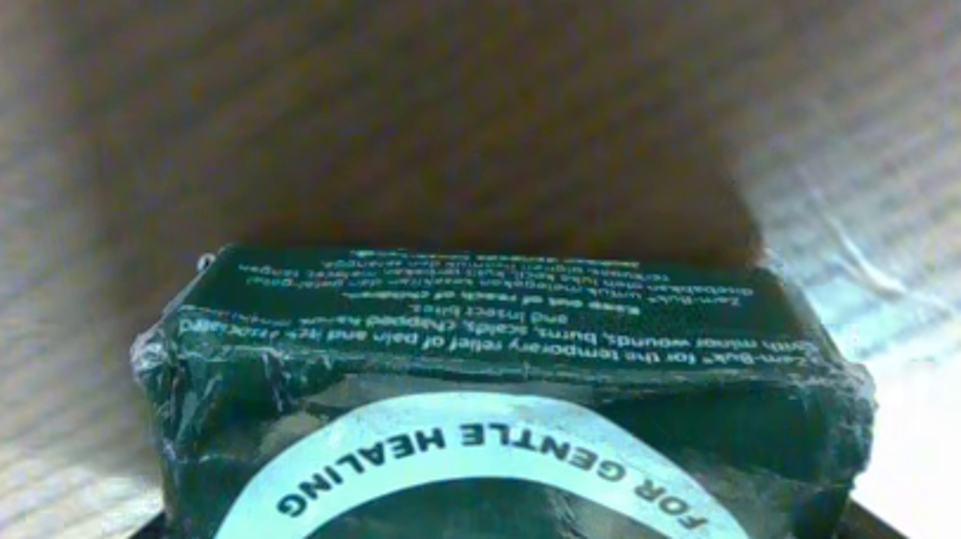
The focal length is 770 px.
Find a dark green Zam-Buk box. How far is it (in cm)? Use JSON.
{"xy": [514, 457], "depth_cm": 6.4}
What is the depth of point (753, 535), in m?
0.067
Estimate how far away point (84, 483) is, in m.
0.102
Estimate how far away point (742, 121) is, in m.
0.082
